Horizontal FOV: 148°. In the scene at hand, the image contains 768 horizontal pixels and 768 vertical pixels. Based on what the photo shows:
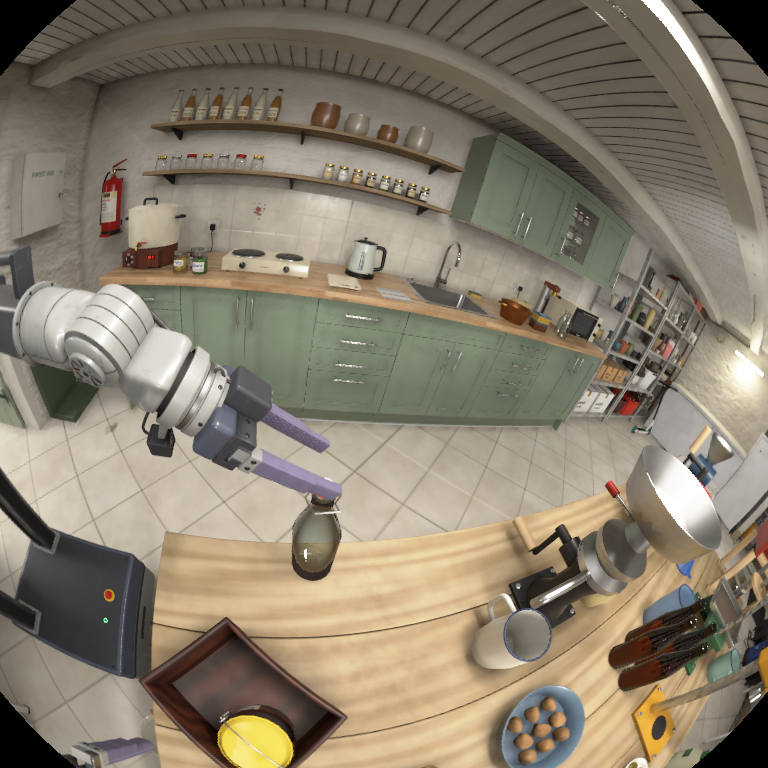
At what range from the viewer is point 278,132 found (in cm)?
123.5

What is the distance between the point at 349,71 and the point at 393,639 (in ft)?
7.813

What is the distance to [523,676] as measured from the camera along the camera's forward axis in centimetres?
30.9

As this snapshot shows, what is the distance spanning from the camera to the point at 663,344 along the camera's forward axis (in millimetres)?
2602

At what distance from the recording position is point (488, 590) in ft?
1.546

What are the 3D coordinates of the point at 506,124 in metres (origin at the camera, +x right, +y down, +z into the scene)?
(0.806, -1.706, 1.300)

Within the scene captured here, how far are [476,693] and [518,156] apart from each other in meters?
2.248

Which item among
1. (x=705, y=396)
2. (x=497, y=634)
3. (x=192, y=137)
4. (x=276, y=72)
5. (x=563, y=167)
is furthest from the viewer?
(x=705, y=396)

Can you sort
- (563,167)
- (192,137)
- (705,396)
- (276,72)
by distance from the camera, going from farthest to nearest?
(705,396) → (563,167) → (192,137) → (276,72)

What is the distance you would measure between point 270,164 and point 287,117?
32.7 centimetres

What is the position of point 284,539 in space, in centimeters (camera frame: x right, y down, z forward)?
(-46.2, 72.1, 119.3)

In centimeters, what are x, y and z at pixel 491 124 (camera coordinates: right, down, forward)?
(74.1, -178.8, 139.2)

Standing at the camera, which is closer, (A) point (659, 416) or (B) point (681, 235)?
(B) point (681, 235)

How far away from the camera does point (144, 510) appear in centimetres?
102.1

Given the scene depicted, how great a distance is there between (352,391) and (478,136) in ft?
6.371

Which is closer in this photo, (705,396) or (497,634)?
(497,634)

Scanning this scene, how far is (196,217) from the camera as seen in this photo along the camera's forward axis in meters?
1.411

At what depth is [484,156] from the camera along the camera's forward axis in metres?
1.347

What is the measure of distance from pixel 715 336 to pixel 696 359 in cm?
54.0

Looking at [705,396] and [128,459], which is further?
[705,396]

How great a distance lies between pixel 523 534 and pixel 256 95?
93.03 inches

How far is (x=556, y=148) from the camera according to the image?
132.5cm

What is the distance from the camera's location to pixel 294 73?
3.297 ft
